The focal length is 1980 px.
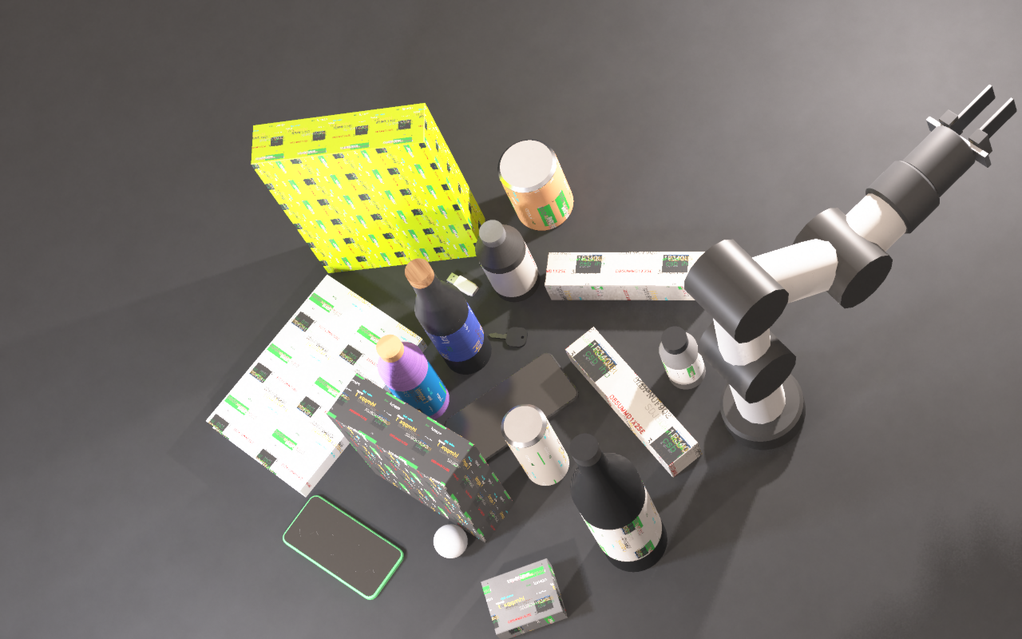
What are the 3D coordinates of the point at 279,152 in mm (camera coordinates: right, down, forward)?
(-267, -191, 2272)

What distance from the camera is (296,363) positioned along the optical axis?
8.058ft

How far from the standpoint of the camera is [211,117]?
2.67 metres

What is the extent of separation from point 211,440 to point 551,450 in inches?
18.43

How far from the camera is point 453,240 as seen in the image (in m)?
2.45

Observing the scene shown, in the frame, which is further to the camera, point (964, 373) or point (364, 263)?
point (364, 263)

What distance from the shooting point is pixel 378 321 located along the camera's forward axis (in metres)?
2.45

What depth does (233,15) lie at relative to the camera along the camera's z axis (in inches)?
107.82

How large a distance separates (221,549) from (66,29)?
33.20 inches

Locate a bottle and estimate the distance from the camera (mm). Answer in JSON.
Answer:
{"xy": [448, 319], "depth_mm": 2294}

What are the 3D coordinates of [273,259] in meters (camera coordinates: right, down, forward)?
(-0.307, -0.077, 2.556)

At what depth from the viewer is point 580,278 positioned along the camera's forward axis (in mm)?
2395

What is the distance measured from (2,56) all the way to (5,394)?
531mm

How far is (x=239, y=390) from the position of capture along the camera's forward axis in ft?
8.07

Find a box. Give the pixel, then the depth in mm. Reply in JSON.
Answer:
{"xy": [619, 275], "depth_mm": 2384}

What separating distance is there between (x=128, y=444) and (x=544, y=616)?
60.5 cm

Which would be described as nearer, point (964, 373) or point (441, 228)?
point (964, 373)

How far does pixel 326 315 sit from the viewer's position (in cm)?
247.5
